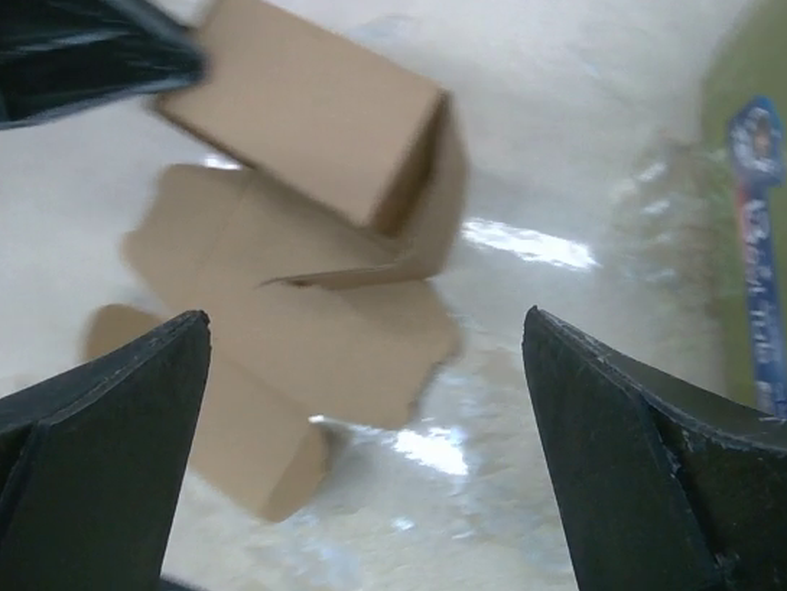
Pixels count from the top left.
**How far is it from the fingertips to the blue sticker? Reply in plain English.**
Distance is 15.1 cm.

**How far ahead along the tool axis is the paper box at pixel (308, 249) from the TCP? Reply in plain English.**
Approximately 12.3 cm.

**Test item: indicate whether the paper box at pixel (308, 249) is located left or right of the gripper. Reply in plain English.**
Left, I think.

